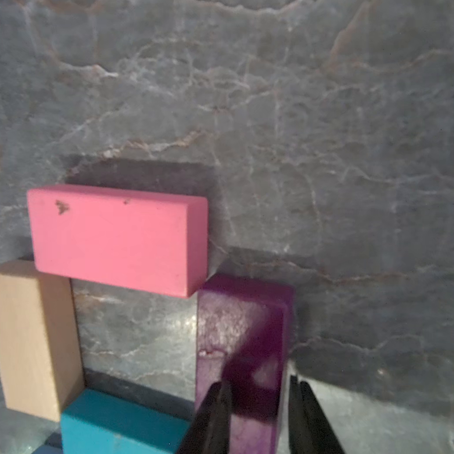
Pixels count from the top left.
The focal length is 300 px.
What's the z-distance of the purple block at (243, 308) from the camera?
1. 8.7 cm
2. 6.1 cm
1. 8.7 cm
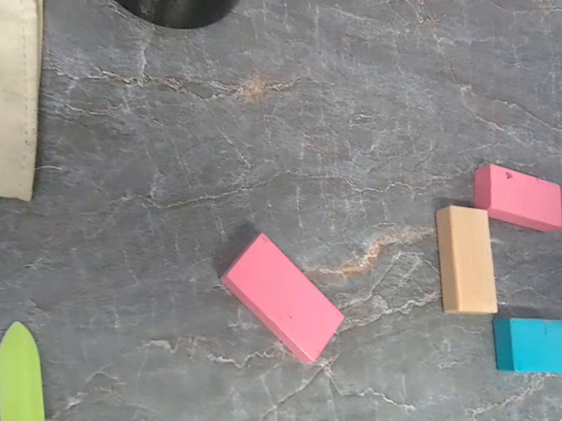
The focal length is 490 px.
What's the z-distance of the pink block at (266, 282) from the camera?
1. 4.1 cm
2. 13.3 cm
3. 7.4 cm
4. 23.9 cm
4. 23.9 cm
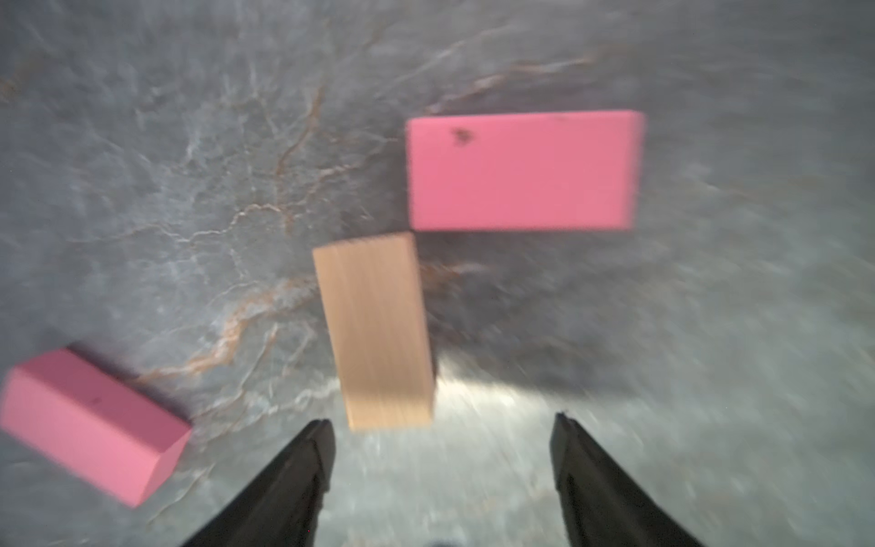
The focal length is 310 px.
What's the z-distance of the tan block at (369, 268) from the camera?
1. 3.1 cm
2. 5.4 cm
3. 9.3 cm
3. 9.3 cm
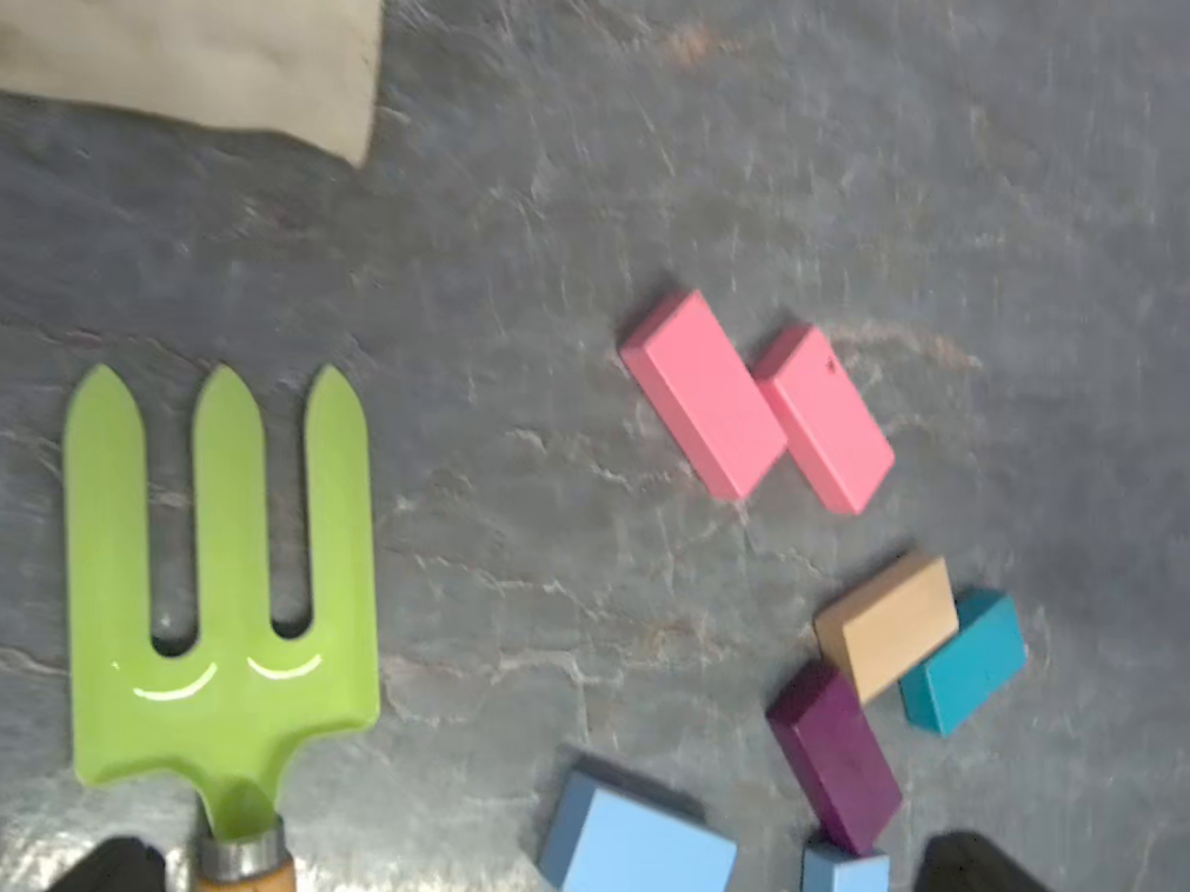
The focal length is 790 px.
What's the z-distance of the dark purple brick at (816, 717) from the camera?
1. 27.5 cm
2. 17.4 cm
1. 27.5 cm
